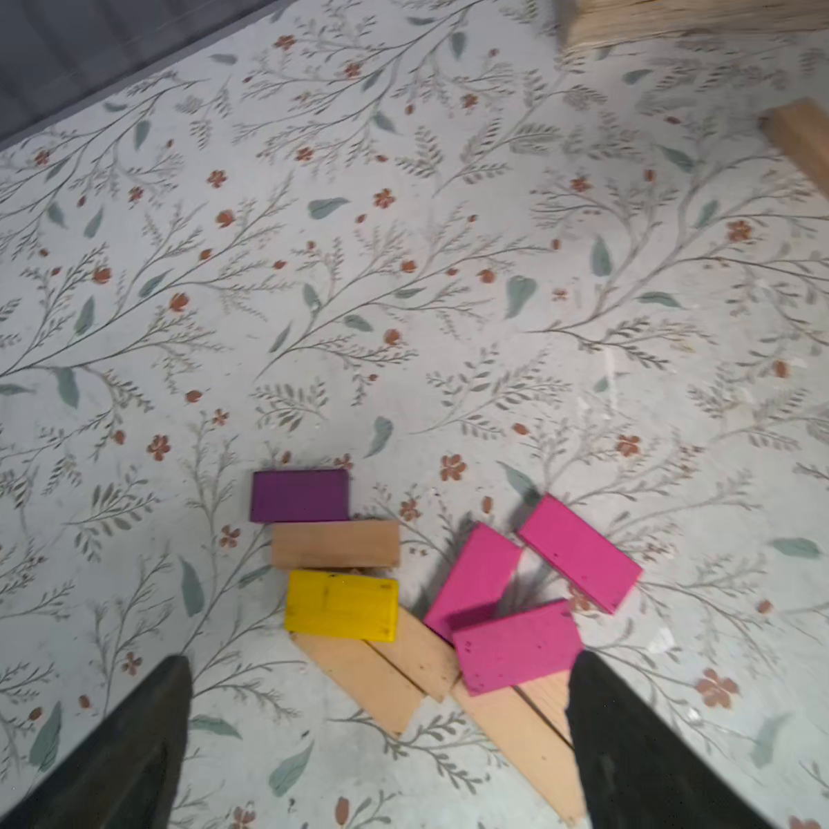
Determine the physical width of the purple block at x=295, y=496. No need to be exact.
It measures about 3 cm.
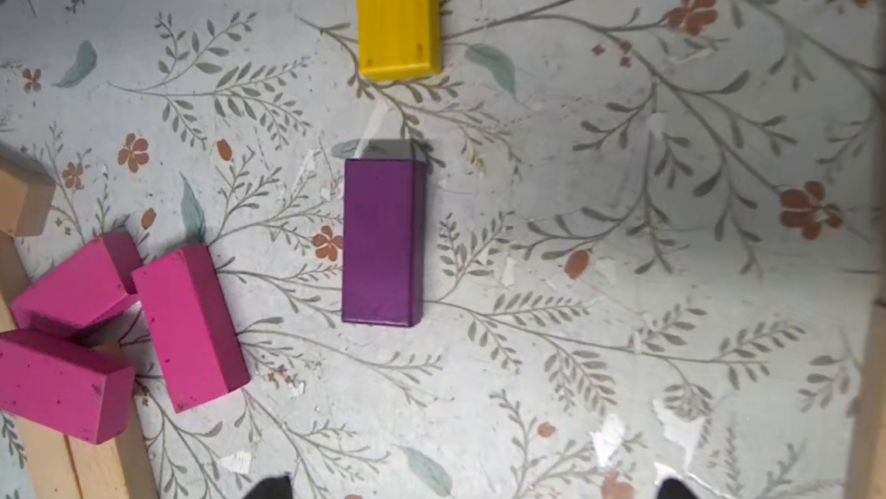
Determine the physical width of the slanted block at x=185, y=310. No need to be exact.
It measures about 3 cm.
